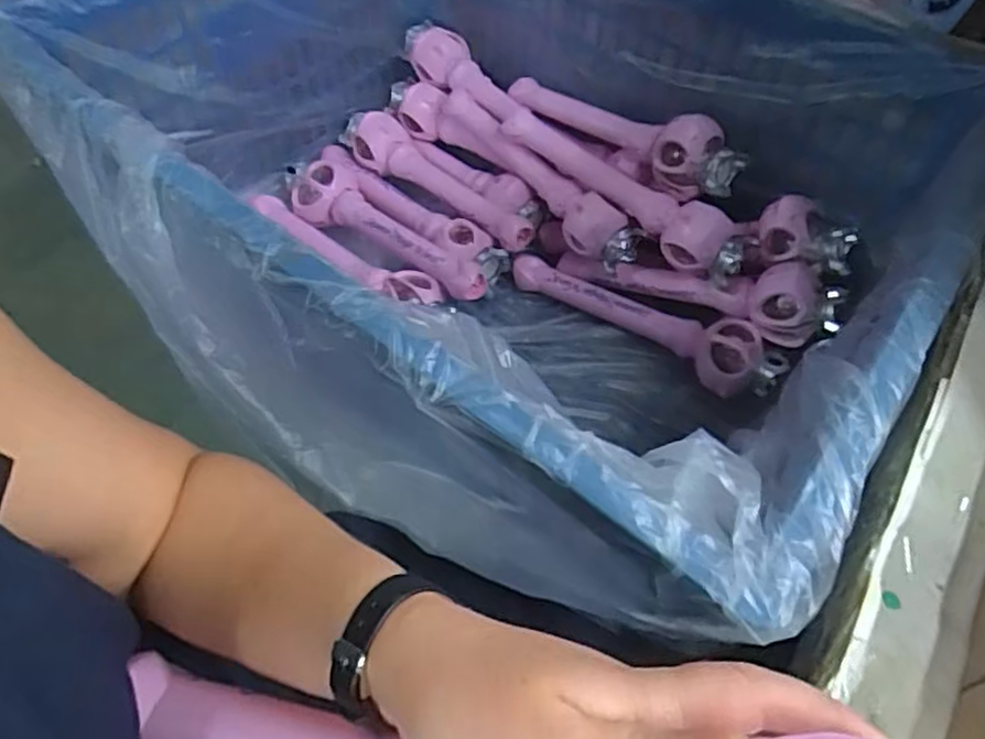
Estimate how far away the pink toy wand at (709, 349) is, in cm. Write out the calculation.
Edges: (525, 254), (768, 384)
Physical size ≈ 35.3 cm
Apparent size = √((768 - 525)² + (384 - 254)²) = 276 px
Focal length ≈ 710 px
Depth = focal length × physical size / apparent size = 710 × 35.3 / 276 = 90.8 cm
